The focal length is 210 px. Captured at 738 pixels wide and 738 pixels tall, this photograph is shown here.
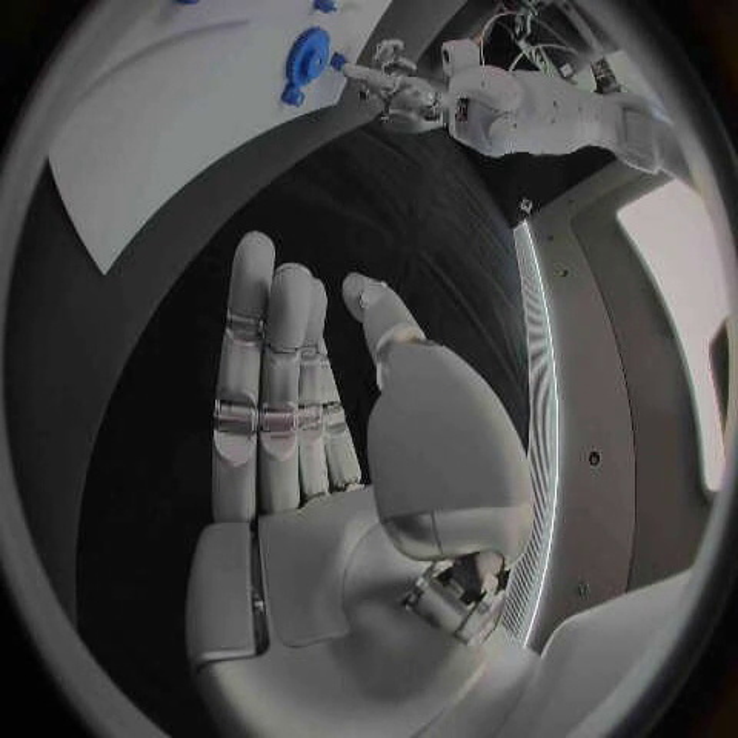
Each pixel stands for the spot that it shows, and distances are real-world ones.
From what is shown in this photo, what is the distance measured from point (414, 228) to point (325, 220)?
1.441ft

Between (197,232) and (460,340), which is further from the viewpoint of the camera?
(460,340)

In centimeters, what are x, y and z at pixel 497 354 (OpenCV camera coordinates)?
(70.5, -6.1, 95.8)

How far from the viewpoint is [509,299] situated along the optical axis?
1241 mm

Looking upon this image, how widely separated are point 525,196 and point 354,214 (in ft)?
8.59

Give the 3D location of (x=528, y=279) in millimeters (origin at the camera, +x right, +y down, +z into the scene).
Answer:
(1626, -710, 1595)

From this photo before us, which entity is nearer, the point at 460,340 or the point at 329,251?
the point at 329,251

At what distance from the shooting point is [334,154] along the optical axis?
67.4 cm

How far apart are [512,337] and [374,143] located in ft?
3.99

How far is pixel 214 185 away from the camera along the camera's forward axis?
157mm

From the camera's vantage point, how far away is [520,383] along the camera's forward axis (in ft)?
3.46

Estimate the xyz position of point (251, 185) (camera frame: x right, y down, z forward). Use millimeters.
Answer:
(-156, -206, 222)

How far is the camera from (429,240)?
2.849 feet

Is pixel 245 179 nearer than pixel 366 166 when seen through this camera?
Yes

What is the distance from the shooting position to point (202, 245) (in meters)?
0.20

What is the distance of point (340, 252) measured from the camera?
598mm

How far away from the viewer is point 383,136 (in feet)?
2.93

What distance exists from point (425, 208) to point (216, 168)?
103.5cm

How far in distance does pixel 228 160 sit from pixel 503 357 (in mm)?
1252

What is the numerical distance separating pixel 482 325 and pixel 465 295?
15.1cm

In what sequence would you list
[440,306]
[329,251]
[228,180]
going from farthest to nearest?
1. [440,306]
2. [329,251]
3. [228,180]

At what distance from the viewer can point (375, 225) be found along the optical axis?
0.71m

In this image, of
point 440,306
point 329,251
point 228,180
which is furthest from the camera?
point 440,306
